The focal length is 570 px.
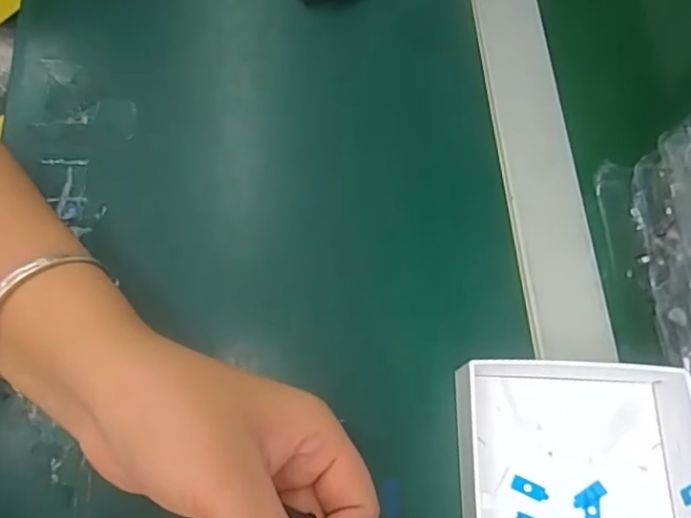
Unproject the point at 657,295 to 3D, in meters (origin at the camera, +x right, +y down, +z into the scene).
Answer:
(0.157, 0.020, 0.314)

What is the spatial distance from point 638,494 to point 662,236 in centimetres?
13.1

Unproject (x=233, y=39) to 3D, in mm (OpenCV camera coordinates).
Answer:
(-70, -132, 345)

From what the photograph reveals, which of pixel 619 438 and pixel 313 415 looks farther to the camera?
pixel 619 438

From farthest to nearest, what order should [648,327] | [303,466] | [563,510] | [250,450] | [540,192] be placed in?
1. [540,192]
2. [648,327]
3. [563,510]
4. [303,466]
5. [250,450]

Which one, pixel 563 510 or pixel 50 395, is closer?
pixel 50 395

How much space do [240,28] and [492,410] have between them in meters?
0.26

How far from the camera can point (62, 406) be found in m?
0.20

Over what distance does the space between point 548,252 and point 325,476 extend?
0.32 m

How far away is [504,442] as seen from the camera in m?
0.28

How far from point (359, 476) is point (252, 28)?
0.27 m

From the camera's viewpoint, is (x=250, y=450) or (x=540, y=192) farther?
(x=540, y=192)

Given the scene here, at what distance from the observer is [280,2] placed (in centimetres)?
36.1

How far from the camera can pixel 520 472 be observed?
273 millimetres

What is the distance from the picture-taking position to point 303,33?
35.7 centimetres

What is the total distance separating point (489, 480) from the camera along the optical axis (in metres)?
0.27

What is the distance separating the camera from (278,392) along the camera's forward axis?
0.21m

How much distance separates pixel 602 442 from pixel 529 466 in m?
0.04

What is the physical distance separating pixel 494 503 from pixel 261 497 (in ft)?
0.45

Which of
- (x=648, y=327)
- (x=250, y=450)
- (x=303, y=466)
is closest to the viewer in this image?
(x=250, y=450)

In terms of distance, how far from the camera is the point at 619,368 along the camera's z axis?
27.0 cm

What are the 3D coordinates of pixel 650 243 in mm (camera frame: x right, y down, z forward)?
(158, -7, 323)

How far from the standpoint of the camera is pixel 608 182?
35.0 cm
